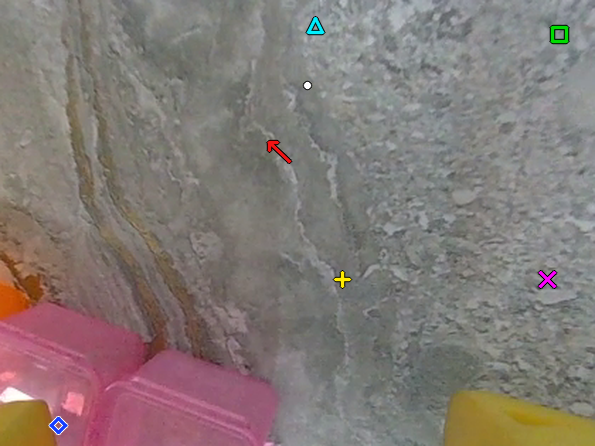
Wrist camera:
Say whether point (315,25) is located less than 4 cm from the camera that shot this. No
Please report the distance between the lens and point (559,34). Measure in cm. Depth: 9.5 cm.
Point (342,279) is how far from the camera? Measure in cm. I'd say 10.5 cm.
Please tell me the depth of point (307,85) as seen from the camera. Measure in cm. It's roughly 10.2 cm from the lens.
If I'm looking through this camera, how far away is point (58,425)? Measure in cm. About 9.2 cm.
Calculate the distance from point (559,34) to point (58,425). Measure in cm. Best guess: 10.7 cm.
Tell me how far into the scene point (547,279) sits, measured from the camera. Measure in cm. 10.0 cm.
